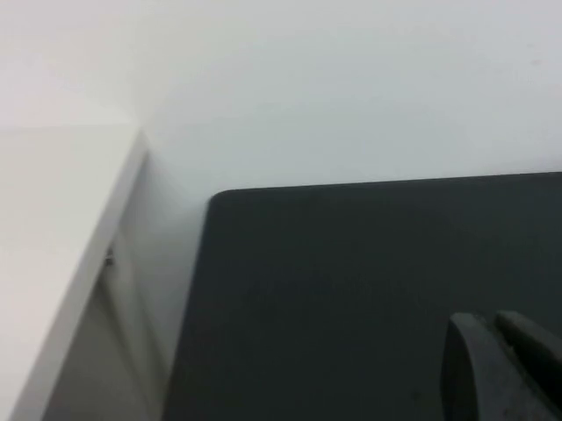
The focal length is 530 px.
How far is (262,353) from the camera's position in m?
0.446

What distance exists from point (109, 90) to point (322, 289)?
32.1cm

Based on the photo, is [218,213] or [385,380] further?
[218,213]

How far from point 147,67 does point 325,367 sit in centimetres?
36.8

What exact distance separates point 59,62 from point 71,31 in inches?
1.48

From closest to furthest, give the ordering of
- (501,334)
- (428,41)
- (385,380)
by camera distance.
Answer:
(501,334) < (385,380) < (428,41)

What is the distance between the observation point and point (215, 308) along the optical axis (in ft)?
1.622

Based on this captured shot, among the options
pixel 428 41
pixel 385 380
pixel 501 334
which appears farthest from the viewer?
pixel 428 41

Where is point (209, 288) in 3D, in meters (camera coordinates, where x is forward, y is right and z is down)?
(0.517, -0.072, 0.072)

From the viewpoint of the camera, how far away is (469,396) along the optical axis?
0.311 feet

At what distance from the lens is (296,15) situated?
56.3cm

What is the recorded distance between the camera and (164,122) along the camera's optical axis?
0.613m

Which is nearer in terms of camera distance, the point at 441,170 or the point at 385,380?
the point at 385,380

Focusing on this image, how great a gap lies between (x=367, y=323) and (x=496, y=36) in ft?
1.156

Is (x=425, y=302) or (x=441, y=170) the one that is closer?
(x=425, y=302)

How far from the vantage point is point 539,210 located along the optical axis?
0.606m

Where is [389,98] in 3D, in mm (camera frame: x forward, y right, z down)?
(614, 122, -134)

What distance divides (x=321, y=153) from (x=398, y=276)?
197 mm

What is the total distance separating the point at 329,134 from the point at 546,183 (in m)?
0.271

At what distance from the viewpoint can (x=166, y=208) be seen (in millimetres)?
678

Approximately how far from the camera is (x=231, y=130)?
2.042ft

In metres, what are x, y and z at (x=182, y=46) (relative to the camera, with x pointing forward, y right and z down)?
(0.572, -0.108, -0.180)

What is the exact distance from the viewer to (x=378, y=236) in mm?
578
